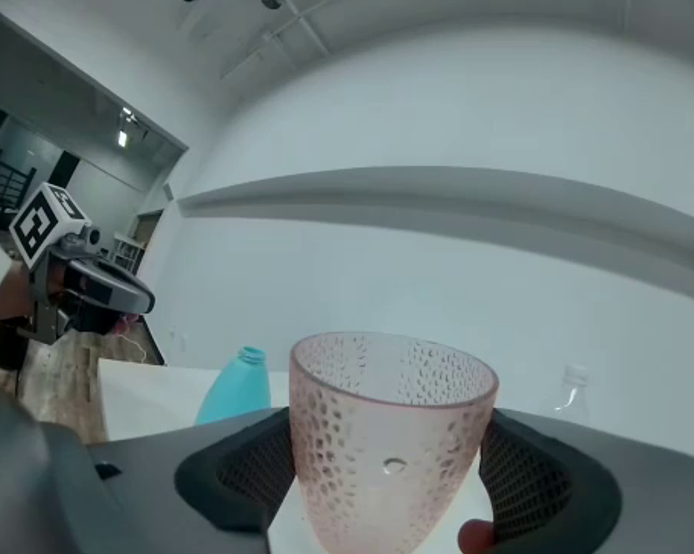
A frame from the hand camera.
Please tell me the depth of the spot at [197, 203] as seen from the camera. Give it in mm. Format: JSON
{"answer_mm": 2323}
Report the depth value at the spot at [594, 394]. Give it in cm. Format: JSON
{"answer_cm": 32.7}
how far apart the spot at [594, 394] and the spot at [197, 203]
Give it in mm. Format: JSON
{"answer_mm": 3196}
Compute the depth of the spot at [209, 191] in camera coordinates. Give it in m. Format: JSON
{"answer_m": 1.831}
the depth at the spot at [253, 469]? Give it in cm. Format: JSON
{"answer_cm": 5.5}
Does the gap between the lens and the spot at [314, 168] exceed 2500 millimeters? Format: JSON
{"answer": false}
